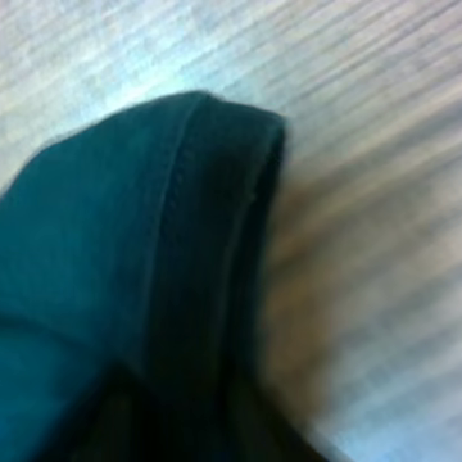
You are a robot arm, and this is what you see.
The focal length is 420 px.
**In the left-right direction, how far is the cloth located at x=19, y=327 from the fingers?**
4 cm left

